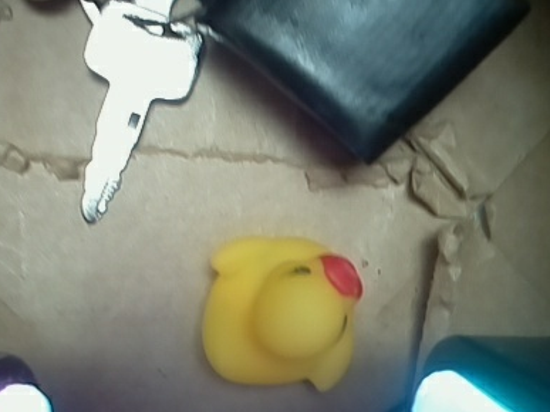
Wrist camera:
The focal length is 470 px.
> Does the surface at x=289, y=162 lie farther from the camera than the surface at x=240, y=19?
yep
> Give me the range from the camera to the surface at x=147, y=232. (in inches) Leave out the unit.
4.2
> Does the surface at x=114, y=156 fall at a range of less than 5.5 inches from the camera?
yep
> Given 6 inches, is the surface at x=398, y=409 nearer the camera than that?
yep
